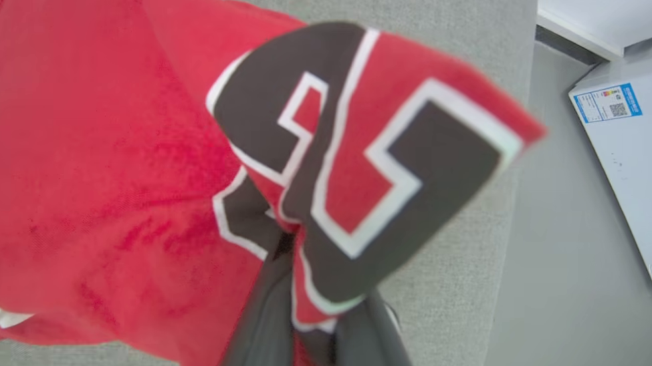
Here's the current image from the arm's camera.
1. What is the direct line distance between point <528, 323> and point <463, 336>? (in inches)
around 24.9 inches
2. How far off is point <574, 315> from point <118, 362>? (in inches)
around 36.9 inches
3. Checking: how far is point <623, 290> from my camera right now? (in inches)
around 31.9 inches
4. Point <528, 323> closer than 60 inches to the lens? Reply YES or NO.
YES
5. What distance is there between point <62, 160> and point <623, 290>? (in inches)
around 44.0 inches
6. Has point <574, 315> got more than 50 inches of space between it and the camera? Reply YES or NO.
NO
7. please estimate depth for point <118, 362>
(in inches)
around 6.0 inches
